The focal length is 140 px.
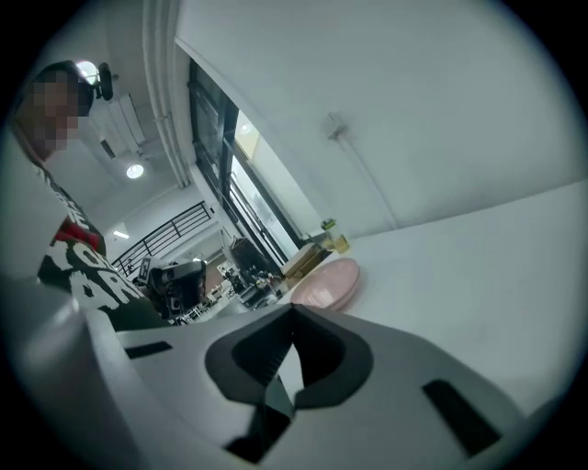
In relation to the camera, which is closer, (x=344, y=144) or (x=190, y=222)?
(x=344, y=144)

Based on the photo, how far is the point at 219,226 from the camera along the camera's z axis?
14.739ft

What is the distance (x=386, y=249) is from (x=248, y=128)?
1752 millimetres

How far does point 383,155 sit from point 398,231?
0.29m

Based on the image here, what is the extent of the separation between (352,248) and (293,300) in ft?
1.16

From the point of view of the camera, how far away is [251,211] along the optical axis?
2.35 metres

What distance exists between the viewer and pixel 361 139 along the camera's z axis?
43.3cm

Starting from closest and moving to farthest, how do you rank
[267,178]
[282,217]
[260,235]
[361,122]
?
[361,122]
[267,178]
[282,217]
[260,235]

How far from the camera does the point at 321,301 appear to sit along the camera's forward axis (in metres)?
0.42

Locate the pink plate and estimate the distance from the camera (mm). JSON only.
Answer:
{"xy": [328, 284], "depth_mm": 478}

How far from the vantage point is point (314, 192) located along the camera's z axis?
0.73m

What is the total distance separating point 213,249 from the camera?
16.864ft

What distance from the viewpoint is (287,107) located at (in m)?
0.54

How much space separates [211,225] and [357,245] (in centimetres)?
504.3

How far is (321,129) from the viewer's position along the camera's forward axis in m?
0.52

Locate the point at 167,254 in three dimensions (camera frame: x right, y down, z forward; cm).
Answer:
(-431.3, 61.8, 366.1)

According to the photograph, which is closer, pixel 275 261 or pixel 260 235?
pixel 260 235

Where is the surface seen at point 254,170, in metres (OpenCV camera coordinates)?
(-0.547, -0.862, 1.667)
